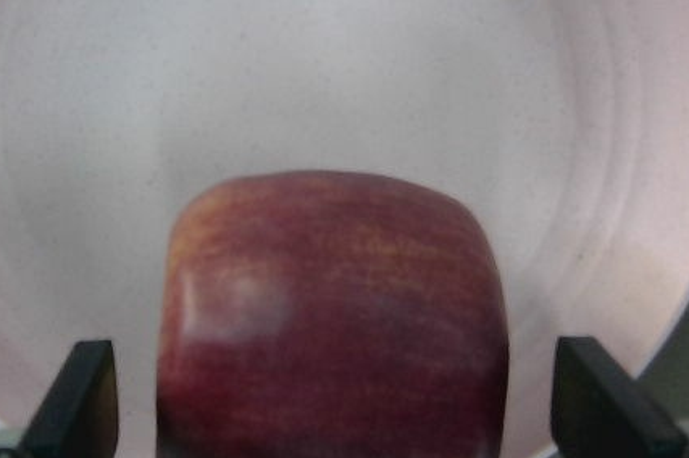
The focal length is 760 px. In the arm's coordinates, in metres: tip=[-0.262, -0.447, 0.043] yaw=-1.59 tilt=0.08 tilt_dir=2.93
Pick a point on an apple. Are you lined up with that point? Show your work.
Apple: at (333, 392)
Where the gripper would land: (333, 359)
Error right in the picture ≈ -0.001 m
Error up in the picture ≈ 0.012 m, ignoring height (the point only appears below the landing spot because of the viewpoint)
Picture right, in the arm's axes = (cos(yaw), sin(yaw)) = (cos(-1.59), sin(-1.59)) = (-0.019, -1.000)
Picture up, in the arm's axes = (-sin(yaw), cos(yaw)) = (1.000, -0.019)
Move = error right × picture right + error up × picture up = -0.001 × (-0.019, -1.000) + 0.012 × (1.000, -0.019) = (0.012, 0.001) m
New position = tip + move = (-0.262, -0.447) + (0.012, 0.001) = (-0.250, -0.446) m
Length of the move = √(0.012² + 0.001²) = 0.012 m
Lined up (within 0.02 m)? 0.012 < 0.02, so yes
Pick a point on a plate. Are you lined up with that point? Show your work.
Plate: at (128, 0)
Where the gripper would land: (333, 359)
Error right in the picture ≈ -0.046 m
Error up in the picture ≈ 0.073 m
Picture right, in the arm's axes = (cos(yaw), sin(yaw)) = (cos(-1.59), sin(-1.59)) = (-0.019, -1.000)
Picture up, in the arm's axes = (-sin(yaw), cos(yaw)) = (1.000, -0.019)
Move = error right × picture right + error up × picture up = -0.046 × (-0.019, -1.000) + 0.073 × (1.000, -0.019) = (0.074, 0.045) m
New position = tip + move = (-0.262, -0.447) + (0.074, 0.045) = (-0.188, -0.402) m
Length of the move = √(0.074² + 0.045²) = 0.087 m
Lined up (within 0.02 m)? 0.087 ≥ 0.02, so no
